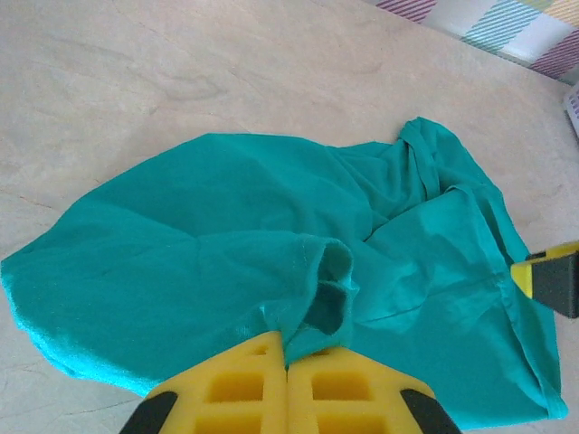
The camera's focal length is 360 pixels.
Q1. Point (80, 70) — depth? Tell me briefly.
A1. It's 32.9 cm away.

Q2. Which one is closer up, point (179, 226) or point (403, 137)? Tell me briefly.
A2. It looks like point (179, 226) is nearer.

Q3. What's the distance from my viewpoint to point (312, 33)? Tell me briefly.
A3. Maybe 46.6 cm.

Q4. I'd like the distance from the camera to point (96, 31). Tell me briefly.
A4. The depth is 34.9 cm.

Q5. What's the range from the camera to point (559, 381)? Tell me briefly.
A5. It's roughly 38.0 cm from the lens.

